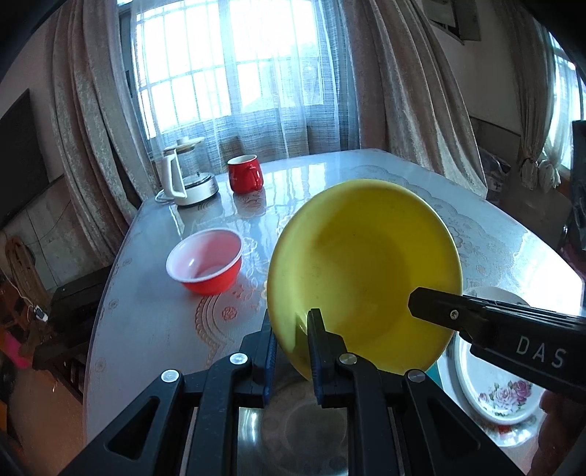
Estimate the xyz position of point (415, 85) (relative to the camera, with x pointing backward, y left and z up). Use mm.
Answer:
(-699, -580, 795)

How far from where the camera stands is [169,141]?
2.621 feet

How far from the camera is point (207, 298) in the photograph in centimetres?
29.6

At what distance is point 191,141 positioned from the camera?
0.477 meters

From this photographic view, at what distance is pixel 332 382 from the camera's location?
70mm

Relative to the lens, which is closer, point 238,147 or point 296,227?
point 296,227

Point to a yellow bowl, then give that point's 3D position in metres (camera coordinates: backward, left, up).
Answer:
[363,278], at (-0.140, -0.047, -0.015)

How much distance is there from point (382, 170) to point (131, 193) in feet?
3.264

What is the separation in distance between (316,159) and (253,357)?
800 millimetres

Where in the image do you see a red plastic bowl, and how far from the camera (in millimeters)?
(205, 263), 338 millimeters

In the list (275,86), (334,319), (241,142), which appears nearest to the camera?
(334,319)

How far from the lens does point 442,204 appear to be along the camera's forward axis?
447 millimetres

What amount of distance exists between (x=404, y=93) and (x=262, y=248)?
98.6 centimetres

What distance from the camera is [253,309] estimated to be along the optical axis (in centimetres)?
27.5

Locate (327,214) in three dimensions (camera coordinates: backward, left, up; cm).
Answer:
(-11.9, -2.0, 2.2)

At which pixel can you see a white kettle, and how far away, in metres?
[182, 183], 0.489 metres

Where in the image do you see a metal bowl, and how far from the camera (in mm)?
[293,432], 155 mm

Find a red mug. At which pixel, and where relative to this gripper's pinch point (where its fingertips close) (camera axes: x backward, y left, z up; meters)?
(244, 178), offset (-0.397, 0.114, 0.225)

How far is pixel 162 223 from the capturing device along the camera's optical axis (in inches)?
19.56

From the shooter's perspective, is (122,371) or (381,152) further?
(381,152)

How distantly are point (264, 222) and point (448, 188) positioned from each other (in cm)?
53.8

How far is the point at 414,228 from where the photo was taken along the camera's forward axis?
124 mm
